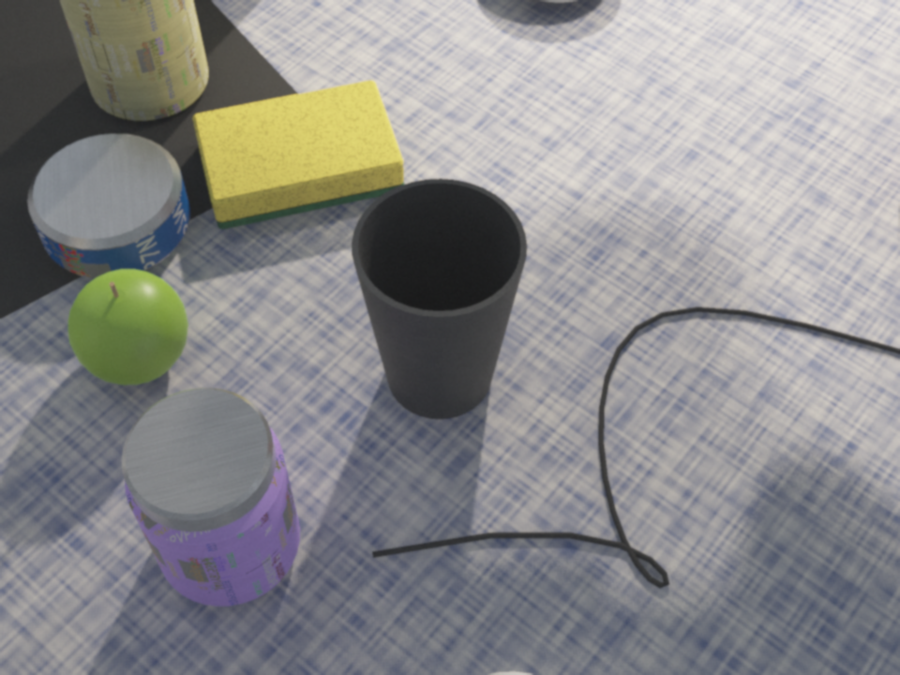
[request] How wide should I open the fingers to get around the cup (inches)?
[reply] approximately 2.9 in
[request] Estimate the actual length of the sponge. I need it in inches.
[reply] approximately 4.4 in
